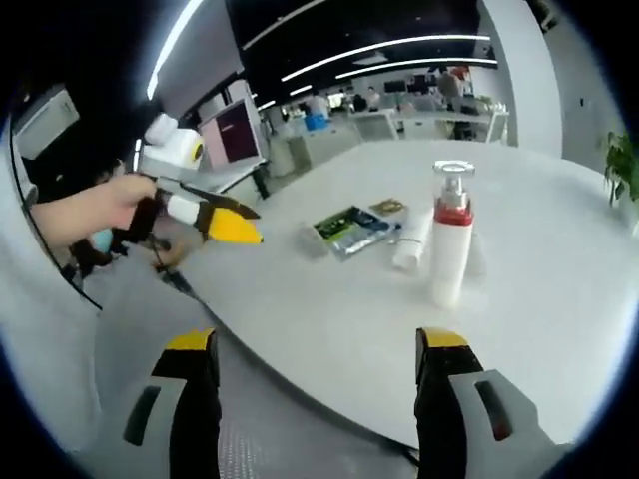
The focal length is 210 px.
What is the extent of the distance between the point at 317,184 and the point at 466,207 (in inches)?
23.84

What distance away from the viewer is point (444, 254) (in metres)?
0.178

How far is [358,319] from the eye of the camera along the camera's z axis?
0.810 feet

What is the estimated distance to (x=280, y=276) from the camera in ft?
1.190

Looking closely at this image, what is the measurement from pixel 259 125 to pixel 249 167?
0.525 ft

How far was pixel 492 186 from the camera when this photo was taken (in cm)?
39.4

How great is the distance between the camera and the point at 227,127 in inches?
26.34

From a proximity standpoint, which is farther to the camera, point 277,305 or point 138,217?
point 277,305

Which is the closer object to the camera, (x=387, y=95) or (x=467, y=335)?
(x=467, y=335)

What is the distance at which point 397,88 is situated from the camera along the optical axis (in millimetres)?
3790

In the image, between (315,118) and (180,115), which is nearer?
(180,115)

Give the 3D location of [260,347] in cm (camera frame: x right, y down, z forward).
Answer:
(-7.4, 14.2, 24.9)

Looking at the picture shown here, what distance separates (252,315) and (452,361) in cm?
29.2

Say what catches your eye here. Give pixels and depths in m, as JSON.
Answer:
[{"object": "tube", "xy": [411, 241], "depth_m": 0.291}, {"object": "sachet pack", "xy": [349, 230], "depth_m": 0.413}, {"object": "bottle", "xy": [449, 239], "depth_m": 0.166}]

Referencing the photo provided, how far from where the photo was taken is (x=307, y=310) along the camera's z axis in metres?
0.284

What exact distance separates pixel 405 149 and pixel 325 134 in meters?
2.100

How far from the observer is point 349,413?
153 millimetres

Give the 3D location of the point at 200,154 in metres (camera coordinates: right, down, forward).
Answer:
(-0.147, -0.111, 0.225)
